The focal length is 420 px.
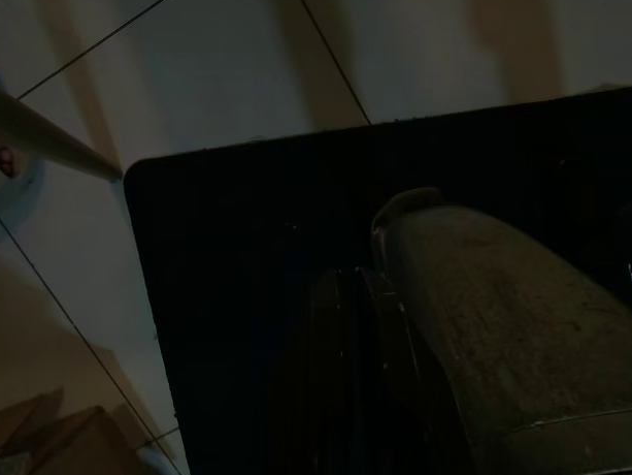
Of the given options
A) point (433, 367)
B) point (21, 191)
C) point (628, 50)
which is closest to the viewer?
point (433, 367)

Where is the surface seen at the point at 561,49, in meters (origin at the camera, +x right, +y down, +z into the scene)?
(0.306, -0.235, 0.515)

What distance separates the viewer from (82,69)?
0.56 metres

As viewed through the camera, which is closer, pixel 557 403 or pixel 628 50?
pixel 557 403

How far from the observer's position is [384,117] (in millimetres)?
542

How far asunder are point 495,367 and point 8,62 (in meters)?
0.71

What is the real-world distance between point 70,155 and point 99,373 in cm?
34.9

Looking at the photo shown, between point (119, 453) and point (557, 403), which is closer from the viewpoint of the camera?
point (557, 403)

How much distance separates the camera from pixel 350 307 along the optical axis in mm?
85

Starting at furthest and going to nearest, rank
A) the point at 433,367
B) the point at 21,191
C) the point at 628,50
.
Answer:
the point at 21,191
the point at 628,50
the point at 433,367

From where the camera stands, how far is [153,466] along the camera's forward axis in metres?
0.63

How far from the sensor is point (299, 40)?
1.768 ft

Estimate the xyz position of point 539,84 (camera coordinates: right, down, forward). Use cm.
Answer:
(28.2, -19.3, 52.2)

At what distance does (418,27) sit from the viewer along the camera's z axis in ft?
1.73

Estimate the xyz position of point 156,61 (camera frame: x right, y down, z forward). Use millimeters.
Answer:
(-210, -231, 551)

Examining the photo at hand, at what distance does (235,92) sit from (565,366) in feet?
1.75

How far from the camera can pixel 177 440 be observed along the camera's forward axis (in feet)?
2.05

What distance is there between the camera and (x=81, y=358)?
24.44 inches

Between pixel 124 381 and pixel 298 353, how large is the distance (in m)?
0.64

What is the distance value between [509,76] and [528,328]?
51.6 centimetres

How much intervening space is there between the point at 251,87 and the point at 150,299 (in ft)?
1.06

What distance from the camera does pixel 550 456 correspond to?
74mm

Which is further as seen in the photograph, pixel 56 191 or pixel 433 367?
pixel 56 191
